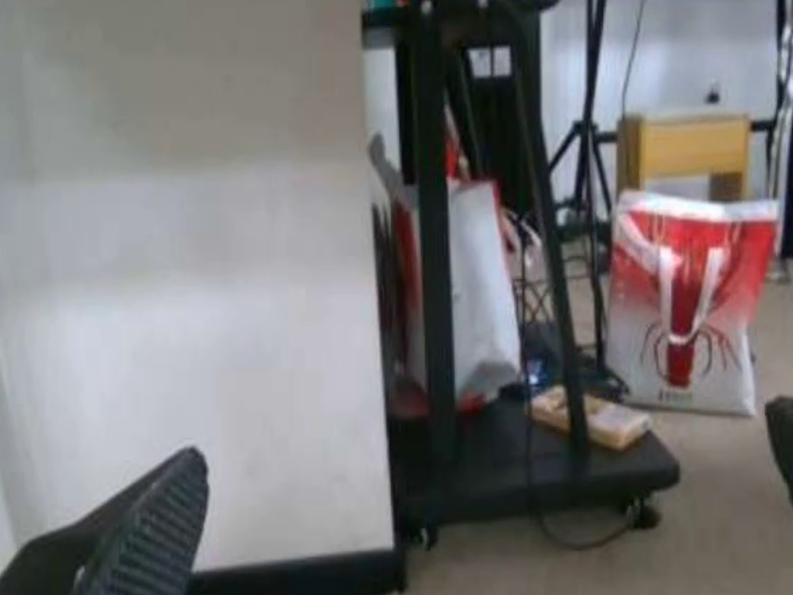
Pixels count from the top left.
Input: Tell me if the red-and-white lobster-print bag seen at (x=691, y=258) would slide into a 0.4 m opening without touching the sides.
Output: Yes
Input: Estimate the camera's range to the red-and-white lobster-print bag seen at (x=691, y=258). [m]
Output: 1.30 m
